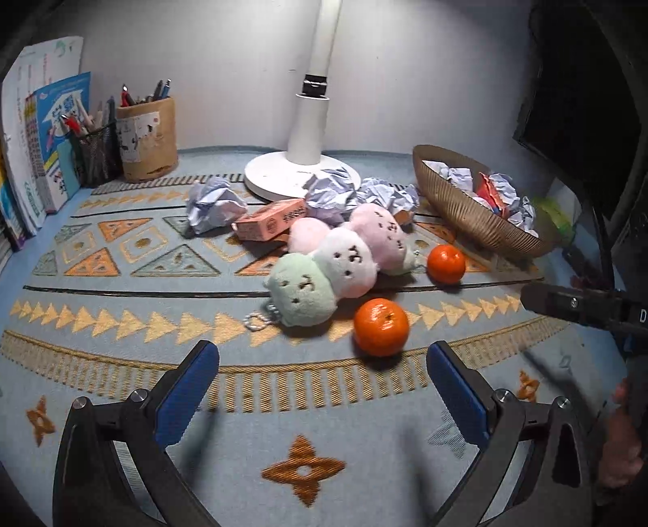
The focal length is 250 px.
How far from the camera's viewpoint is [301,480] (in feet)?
0.322

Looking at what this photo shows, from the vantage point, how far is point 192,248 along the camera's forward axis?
0.685 ft

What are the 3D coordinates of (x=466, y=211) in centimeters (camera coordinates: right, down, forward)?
(15.8, -6.5, 23.3)

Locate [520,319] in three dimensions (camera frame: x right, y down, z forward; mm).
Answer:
(221, 54, 207)

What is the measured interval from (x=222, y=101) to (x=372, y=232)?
338 mm

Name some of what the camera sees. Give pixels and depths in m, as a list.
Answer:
- patterned mat (122, 292): 0.159 m

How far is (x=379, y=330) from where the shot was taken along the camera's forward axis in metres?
0.146

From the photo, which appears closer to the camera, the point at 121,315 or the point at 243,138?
the point at 121,315

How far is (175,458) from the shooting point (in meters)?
0.091

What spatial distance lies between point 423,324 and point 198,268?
193 millimetres

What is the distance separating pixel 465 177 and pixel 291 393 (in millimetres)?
387

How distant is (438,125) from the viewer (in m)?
0.380

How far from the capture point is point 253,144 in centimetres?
37.3

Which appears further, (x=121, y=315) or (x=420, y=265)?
(x=420, y=265)

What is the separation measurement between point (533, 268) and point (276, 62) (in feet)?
1.681

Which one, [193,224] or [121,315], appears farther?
[193,224]

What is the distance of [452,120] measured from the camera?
37.0cm

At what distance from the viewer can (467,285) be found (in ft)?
0.757
